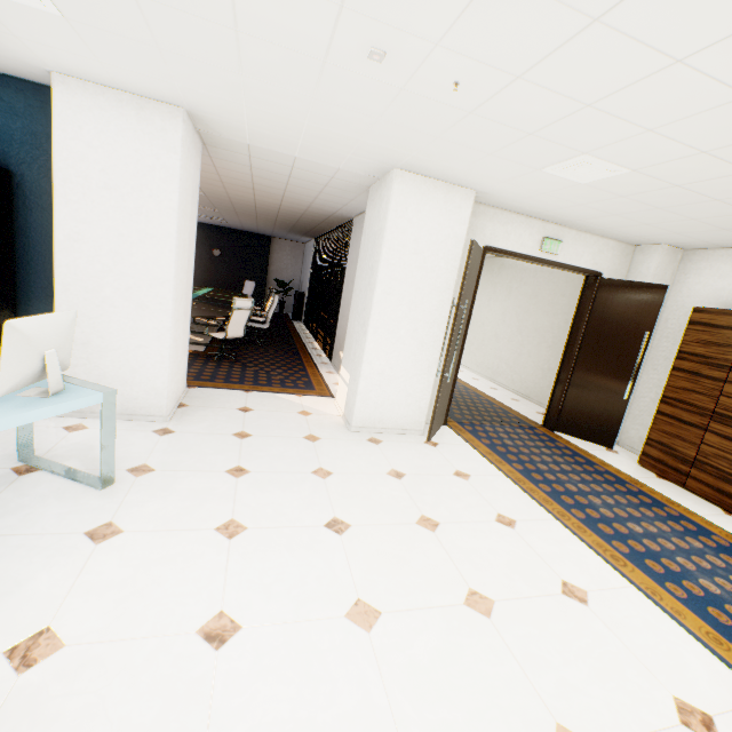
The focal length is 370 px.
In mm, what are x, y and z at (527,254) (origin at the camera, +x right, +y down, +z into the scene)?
(2207, -1521, 4992)

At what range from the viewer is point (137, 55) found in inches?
97.9

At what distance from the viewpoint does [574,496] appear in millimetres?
3809

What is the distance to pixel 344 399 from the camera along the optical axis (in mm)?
4902

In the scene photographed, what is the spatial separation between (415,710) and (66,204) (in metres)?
4.40

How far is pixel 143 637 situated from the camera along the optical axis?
1715 mm

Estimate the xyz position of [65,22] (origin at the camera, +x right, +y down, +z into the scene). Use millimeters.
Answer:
(-1841, -2107, 2244)

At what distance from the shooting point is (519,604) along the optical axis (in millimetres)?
2297

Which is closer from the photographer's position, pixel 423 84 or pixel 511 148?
pixel 423 84

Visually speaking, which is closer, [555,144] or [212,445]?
[555,144]

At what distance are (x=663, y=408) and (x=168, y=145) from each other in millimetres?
6429

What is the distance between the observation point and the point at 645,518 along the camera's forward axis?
11.9ft

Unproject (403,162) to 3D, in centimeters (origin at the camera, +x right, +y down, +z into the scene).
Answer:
(37, -203, 367)

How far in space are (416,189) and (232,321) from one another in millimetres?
3903

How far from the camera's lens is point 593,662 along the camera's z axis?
1.99 metres

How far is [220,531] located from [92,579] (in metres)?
0.70

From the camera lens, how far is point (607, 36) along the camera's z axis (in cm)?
162

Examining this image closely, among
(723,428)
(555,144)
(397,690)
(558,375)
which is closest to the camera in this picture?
(397,690)

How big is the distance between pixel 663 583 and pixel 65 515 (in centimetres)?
422

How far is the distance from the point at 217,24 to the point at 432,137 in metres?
1.66

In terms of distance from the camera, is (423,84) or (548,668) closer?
(548,668)

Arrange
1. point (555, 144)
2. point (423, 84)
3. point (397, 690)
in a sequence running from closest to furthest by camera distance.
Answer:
point (397, 690)
point (423, 84)
point (555, 144)

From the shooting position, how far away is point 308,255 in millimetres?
13977
